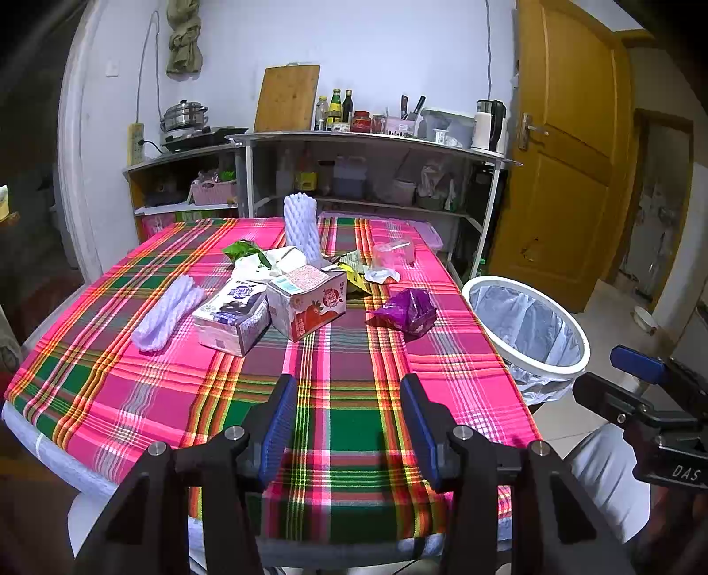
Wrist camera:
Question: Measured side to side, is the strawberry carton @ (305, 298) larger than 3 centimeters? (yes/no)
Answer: yes

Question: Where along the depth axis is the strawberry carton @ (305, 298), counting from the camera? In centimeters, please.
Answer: 23.7 centimeters.

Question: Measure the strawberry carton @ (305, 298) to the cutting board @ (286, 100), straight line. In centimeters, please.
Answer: Just about 139.8 centimeters.

